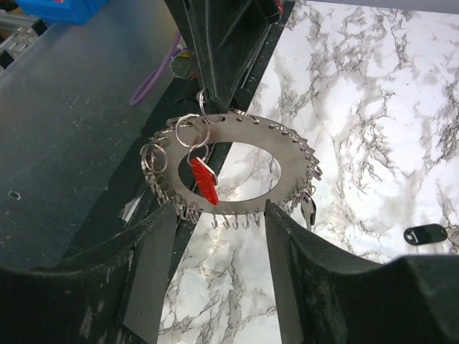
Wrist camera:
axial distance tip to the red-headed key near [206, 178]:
4.1 centimeters
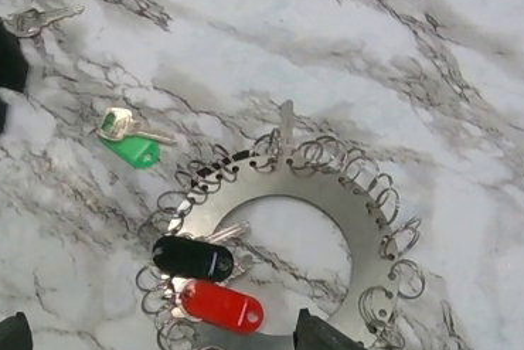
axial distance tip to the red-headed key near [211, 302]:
10.5 centimeters
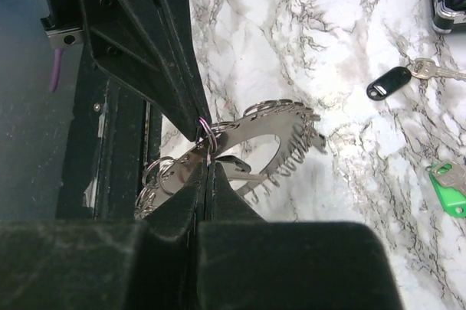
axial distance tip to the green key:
5.9 centimeters
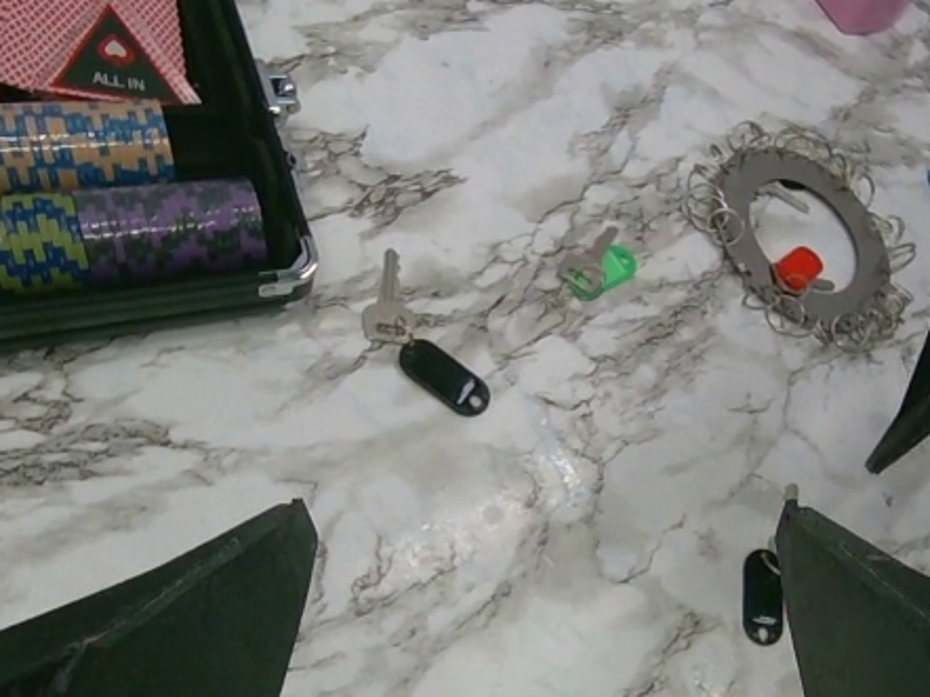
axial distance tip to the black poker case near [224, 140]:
25.1 centimeters
